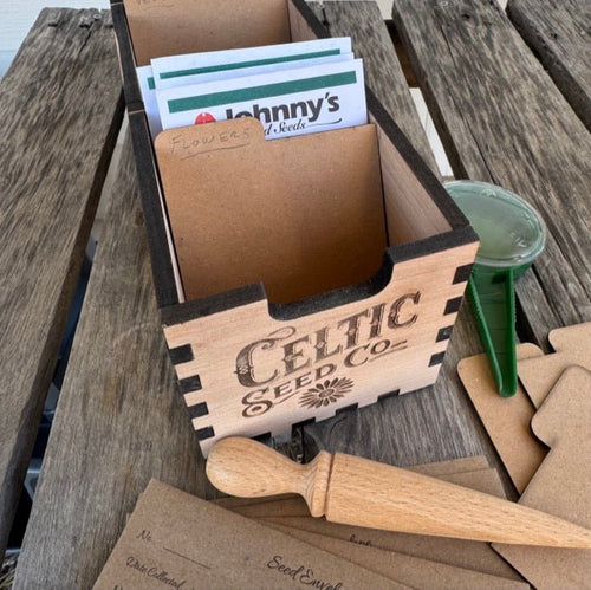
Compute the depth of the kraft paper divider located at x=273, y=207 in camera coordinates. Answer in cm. about 46.5 cm
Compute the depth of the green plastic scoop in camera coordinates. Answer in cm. about 46.8 cm
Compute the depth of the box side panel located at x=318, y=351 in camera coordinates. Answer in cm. about 38.3 cm
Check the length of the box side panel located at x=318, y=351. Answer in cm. about 12.4 cm
